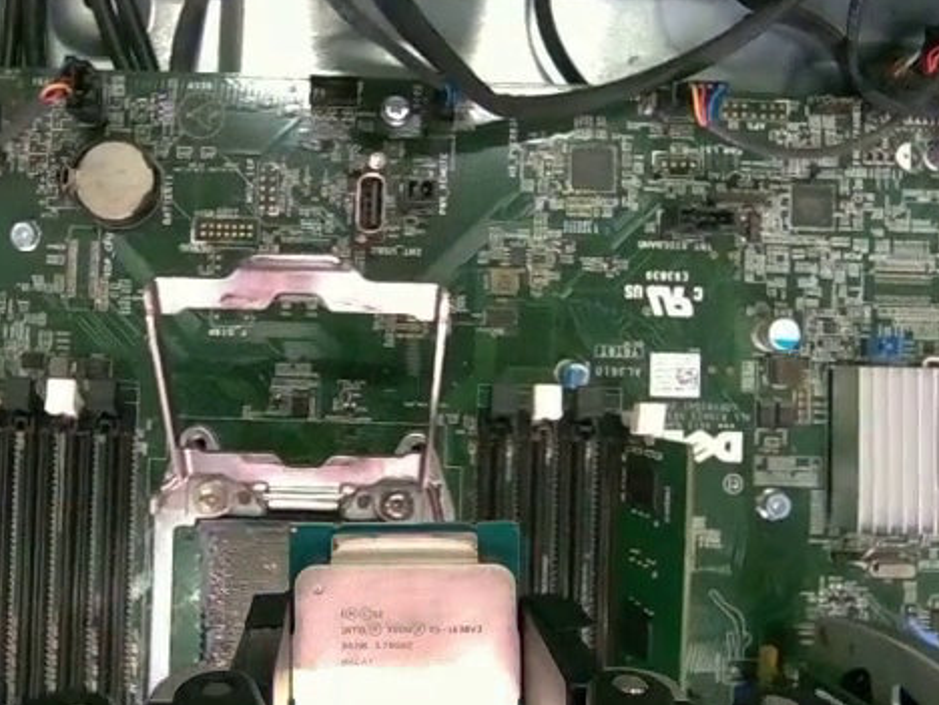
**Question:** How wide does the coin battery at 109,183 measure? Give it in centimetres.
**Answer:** 2.3 cm or so.

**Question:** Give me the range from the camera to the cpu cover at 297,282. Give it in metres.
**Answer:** Close to 0.202 m.

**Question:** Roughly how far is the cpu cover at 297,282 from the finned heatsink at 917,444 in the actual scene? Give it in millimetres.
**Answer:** About 161 mm apart.

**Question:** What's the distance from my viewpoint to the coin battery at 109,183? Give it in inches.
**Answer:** The coin battery at 109,183 sits about 7.9 in away.

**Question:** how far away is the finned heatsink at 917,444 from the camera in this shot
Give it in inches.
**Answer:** Close to 7.8 in.

